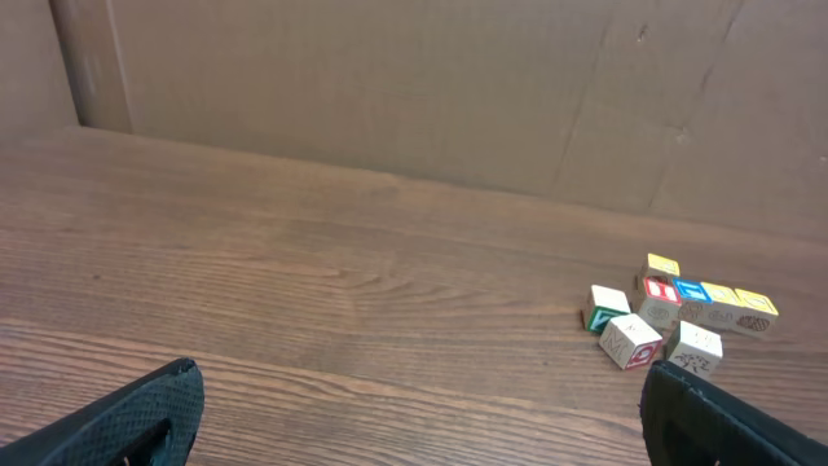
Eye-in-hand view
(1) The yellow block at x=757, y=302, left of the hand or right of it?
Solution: right
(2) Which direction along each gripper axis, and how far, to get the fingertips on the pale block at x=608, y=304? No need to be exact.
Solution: 17 centimeters right / 14 centimeters down / 23 centimeters forward
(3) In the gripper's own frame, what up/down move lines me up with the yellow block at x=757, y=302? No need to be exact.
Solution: 16 centimeters down
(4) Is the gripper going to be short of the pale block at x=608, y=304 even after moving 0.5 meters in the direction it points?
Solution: no
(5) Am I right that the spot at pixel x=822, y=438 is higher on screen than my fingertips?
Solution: no
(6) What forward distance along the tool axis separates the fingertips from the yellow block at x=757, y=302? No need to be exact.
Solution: about 26 centimeters
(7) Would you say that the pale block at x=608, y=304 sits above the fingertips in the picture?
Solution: yes
